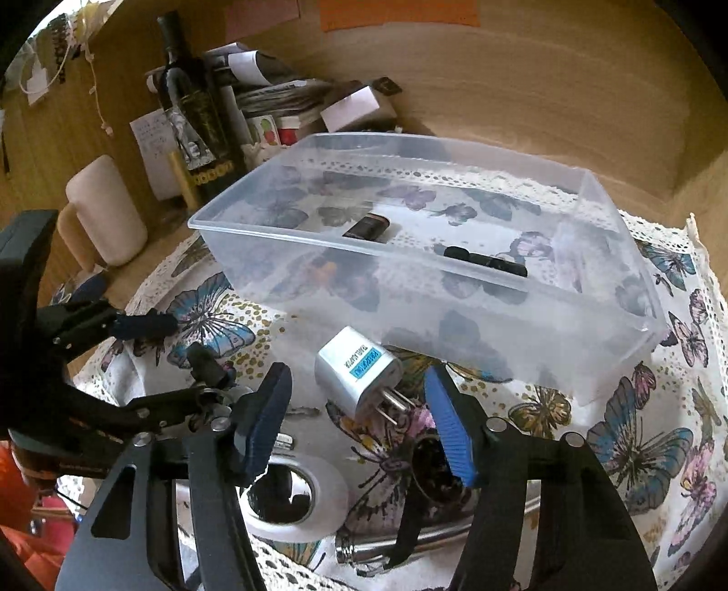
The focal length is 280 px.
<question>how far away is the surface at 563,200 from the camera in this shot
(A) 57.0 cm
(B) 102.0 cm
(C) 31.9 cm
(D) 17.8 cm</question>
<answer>D</answer>
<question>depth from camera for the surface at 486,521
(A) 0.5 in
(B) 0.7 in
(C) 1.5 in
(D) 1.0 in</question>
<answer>C</answer>
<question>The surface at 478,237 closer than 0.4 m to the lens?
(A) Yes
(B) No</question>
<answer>A</answer>
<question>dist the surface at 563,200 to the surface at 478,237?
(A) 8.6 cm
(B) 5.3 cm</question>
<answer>A</answer>
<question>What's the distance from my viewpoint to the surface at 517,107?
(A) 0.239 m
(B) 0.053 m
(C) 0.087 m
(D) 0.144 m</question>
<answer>A</answer>
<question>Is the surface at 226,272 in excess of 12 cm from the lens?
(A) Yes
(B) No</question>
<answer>A</answer>
